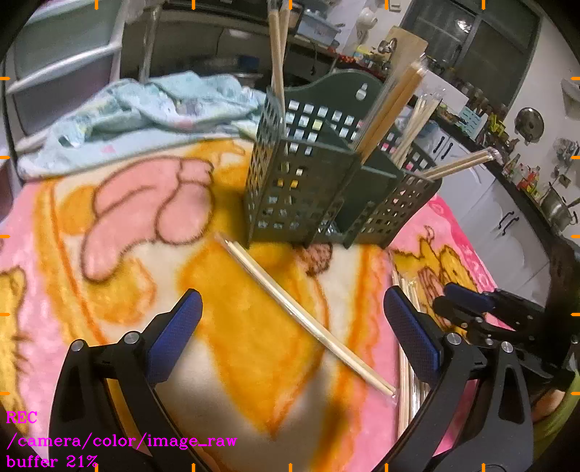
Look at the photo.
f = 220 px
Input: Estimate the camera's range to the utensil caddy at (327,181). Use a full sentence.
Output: The z-distance from the camera to the utensil caddy at (327,181) is 162 millimetres.
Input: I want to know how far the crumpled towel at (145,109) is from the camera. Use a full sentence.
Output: The distance between the lens and the crumpled towel at (145,109) is 239 millimetres.
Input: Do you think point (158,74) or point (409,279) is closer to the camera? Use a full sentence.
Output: Weighing point (158,74) against point (409,279) for camera distance, the nearer is point (409,279).
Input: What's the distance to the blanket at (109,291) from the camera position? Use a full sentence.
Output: In this image, the depth of the blanket at (109,291) is roughly 124 millimetres.
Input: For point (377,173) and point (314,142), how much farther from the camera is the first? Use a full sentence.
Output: From the viewpoint, point (377,173) is farther than point (314,142) by approximately 29 millimetres.
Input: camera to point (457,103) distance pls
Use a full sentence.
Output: From the viewpoint of this photo, point (457,103) is 1171 millimetres away.
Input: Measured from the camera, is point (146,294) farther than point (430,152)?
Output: No.
